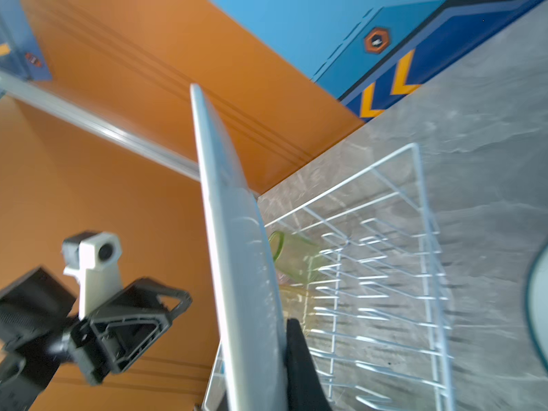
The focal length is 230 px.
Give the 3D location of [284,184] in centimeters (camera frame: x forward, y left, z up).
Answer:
(80.8, -3.8, 6.9)

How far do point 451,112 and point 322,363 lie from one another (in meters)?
0.426

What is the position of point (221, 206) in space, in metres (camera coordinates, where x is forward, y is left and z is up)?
(0.066, 0.015, 0.000)

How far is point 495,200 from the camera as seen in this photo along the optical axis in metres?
0.253

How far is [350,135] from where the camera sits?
1.838 ft

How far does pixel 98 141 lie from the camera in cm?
82.0

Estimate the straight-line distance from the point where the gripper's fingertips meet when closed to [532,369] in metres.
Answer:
0.250

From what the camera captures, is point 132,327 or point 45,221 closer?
point 132,327

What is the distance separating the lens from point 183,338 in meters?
0.816

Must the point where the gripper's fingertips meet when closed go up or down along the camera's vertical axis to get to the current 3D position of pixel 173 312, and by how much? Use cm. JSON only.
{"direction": "down", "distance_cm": 6.5}

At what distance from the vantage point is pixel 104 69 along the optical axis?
2.045 ft

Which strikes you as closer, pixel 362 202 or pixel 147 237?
pixel 362 202

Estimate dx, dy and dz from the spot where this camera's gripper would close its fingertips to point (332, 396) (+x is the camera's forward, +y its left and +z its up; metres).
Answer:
(0.247, -0.084, -0.213)

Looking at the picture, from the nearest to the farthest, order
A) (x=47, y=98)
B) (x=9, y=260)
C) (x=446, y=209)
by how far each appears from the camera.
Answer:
(x=446, y=209), (x=9, y=260), (x=47, y=98)

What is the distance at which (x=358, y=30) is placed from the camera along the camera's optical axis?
390mm

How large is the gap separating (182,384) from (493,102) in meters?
1.029

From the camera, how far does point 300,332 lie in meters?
0.085

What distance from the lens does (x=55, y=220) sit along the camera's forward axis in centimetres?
72.4

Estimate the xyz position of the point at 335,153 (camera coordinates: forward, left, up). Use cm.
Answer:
(58.8, -15.9, 12.7)

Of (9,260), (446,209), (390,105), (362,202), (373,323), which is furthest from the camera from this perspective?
(9,260)

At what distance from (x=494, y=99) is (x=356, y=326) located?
1.152ft

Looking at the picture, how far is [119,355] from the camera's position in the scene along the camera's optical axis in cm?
25.2

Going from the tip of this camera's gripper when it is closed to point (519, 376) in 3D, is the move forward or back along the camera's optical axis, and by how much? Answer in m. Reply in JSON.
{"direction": "forward", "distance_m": 0.102}

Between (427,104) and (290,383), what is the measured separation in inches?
18.13

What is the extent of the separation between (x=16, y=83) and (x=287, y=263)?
1004 millimetres

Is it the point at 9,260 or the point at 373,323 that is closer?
the point at 373,323

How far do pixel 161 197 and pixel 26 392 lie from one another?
2.152ft
